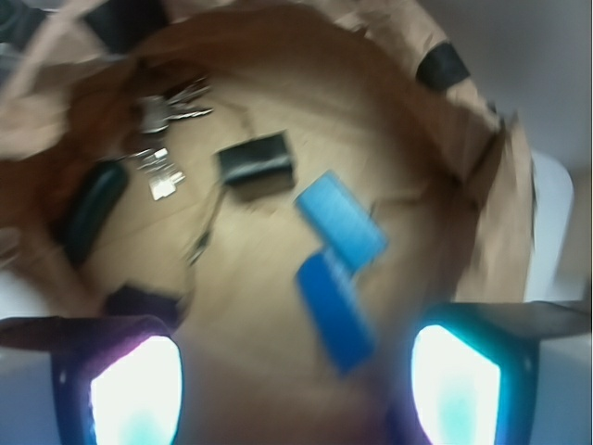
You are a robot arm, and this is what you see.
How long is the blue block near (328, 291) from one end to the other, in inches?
around 3.1 in
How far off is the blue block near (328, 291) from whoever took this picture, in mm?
The camera is 209 mm from the blue block near (328, 291).
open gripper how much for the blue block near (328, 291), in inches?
roughly 1.3 in
